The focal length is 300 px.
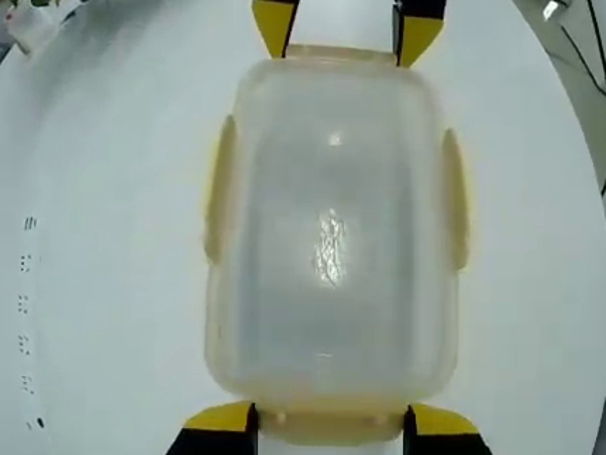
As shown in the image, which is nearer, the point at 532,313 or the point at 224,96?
the point at 532,313

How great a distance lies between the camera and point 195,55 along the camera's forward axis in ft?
0.822

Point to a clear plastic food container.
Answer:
[330, 228]

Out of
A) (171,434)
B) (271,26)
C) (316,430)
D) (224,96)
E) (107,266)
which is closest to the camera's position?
(316,430)

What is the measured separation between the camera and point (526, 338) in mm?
165

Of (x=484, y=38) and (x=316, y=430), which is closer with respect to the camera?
(x=316, y=430)

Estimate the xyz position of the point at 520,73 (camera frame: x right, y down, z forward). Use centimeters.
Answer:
(22.9, -18.2, 23.1)

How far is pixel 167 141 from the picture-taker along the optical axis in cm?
22.4

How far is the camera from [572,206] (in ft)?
0.622

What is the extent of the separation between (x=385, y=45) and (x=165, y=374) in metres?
0.331

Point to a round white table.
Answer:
(69, 228)

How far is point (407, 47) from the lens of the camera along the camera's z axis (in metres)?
0.131

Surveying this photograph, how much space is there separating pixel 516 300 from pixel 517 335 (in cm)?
2.7

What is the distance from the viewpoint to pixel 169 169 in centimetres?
21.6

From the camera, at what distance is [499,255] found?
0.183m

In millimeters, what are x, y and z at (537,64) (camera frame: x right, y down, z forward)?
(272, -215, 237)

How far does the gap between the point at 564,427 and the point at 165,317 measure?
0.347 meters

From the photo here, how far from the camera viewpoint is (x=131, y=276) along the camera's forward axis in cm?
19.6

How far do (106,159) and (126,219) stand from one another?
7.1 centimetres
